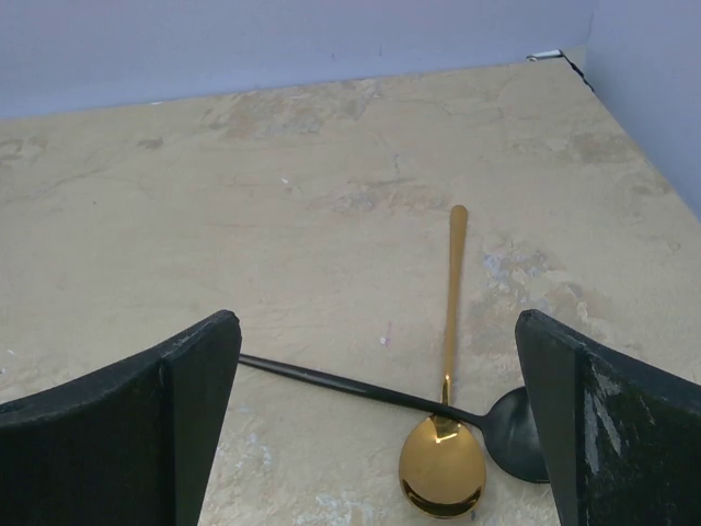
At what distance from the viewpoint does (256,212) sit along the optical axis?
1.160ft

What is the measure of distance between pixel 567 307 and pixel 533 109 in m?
0.218

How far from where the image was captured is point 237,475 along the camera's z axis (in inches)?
9.11

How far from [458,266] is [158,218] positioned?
0.718ft

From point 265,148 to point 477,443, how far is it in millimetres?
289

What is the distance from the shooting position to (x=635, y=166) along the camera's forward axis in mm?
356

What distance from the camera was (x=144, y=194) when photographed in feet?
1.237

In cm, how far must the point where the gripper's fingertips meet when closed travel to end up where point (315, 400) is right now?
12.1

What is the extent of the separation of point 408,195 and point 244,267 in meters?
0.129

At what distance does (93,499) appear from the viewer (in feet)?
0.253

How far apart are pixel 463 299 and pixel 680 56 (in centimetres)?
27.4

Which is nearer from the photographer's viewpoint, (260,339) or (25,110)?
(260,339)

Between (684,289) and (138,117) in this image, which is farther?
(138,117)

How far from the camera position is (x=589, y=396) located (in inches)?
3.78

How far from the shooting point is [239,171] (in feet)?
1.269

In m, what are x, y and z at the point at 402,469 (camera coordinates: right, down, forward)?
(0.024, 0.094, 0.214)

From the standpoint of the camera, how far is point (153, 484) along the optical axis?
0.096 meters

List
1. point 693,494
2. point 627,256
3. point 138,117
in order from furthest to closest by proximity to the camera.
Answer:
point 138,117, point 627,256, point 693,494

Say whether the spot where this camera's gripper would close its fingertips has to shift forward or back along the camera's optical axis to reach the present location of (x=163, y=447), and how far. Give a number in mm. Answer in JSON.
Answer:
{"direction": "back", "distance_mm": 49}

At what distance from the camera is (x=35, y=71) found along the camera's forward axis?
1.545ft

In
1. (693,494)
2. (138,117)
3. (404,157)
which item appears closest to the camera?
(693,494)

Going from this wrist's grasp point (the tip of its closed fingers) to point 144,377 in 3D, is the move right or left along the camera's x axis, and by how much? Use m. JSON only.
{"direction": "left", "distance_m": 0.048}

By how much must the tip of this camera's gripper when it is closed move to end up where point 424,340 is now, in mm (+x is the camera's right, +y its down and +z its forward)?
(34, 27, 122)

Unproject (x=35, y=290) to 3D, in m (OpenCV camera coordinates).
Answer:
(-0.204, 0.018, 0.320)

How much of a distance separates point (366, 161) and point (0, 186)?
29.3 centimetres

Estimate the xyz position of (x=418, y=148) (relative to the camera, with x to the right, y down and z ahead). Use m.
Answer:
(0.056, -0.094, 0.389)
